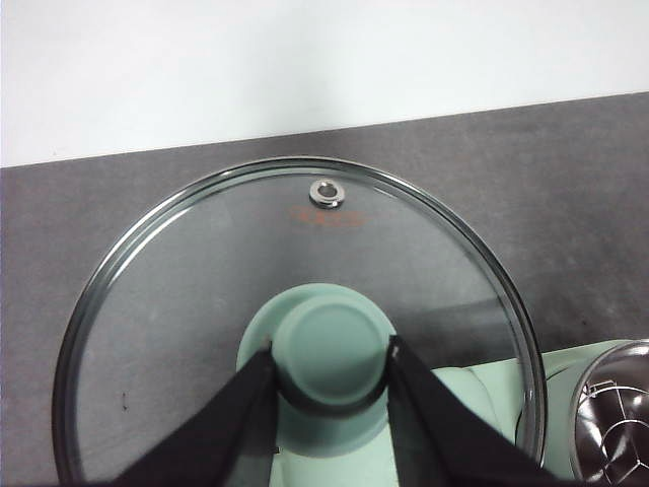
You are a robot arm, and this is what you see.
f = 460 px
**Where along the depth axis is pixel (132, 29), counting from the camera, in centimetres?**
Close to 40.6 cm.

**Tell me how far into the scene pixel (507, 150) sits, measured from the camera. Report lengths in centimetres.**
I'd say 57.5 cm.

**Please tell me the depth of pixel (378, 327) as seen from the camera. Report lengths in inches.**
Looks like 4.4 in.

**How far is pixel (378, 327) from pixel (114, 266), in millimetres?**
Close to 97 mm.

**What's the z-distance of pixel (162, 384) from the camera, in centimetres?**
Looks like 16.0 cm.

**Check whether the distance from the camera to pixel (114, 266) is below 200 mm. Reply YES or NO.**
YES.

